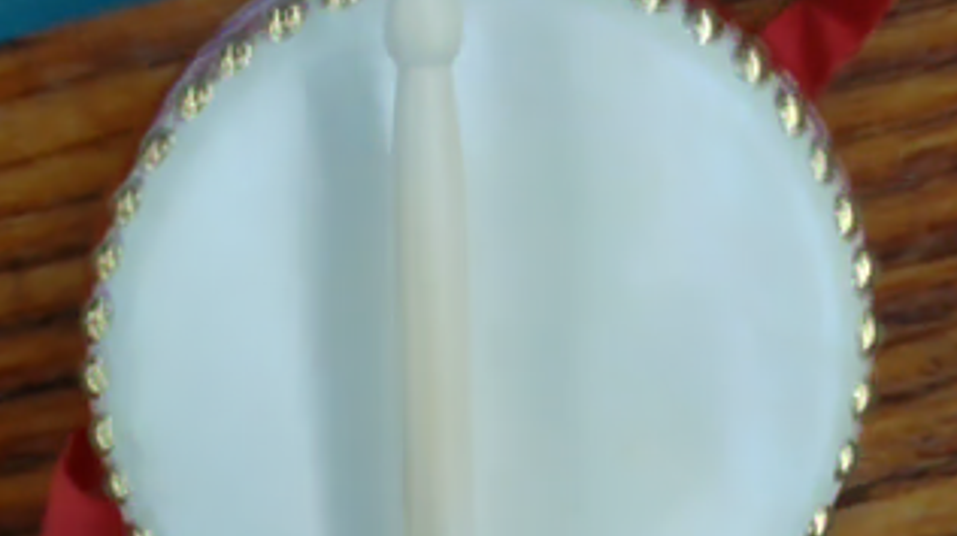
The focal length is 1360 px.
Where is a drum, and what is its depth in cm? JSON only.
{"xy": [670, 331], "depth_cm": 28.0}
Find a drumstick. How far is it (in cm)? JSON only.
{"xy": [422, 16], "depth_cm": 25.9}
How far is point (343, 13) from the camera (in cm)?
27.0
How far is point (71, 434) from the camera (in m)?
0.399
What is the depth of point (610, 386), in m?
0.281
